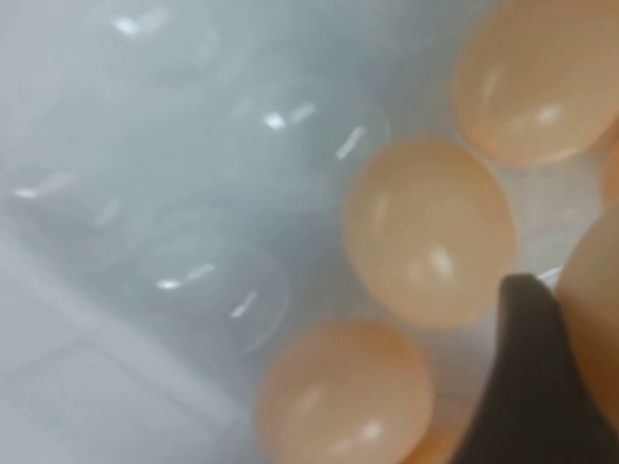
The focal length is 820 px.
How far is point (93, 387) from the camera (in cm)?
26.6
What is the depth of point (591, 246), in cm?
12.0
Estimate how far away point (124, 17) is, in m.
0.253
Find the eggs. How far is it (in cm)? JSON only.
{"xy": [427, 229], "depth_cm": 21.0}
